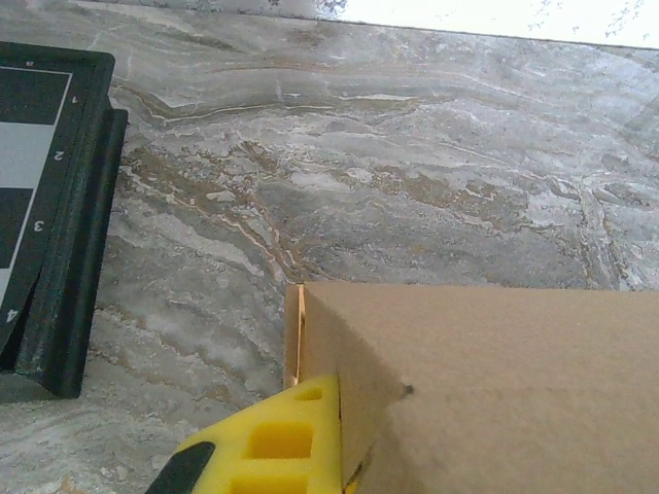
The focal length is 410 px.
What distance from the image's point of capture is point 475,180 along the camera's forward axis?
29.9cm

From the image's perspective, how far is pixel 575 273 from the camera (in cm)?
27.0

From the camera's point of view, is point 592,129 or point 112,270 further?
point 592,129

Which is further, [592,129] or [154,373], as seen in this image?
[592,129]

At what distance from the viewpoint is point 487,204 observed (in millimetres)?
288

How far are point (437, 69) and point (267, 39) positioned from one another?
0.511 ft

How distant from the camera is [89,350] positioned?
18.0 cm

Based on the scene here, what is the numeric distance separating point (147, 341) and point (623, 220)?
341mm

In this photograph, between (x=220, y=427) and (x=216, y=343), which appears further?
(x=216, y=343)

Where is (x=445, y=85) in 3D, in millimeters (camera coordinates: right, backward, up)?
(99, -360, 145)

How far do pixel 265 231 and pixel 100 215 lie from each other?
0.086 m

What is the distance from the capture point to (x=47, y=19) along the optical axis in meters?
0.295

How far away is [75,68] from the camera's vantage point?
21.6cm

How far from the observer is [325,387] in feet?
0.271

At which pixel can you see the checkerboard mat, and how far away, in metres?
(47, 196), 0.172 metres

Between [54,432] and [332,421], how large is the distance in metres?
0.152

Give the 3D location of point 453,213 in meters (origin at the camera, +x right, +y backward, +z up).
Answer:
(0.081, -0.276, 0.023)

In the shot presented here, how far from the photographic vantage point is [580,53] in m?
0.458
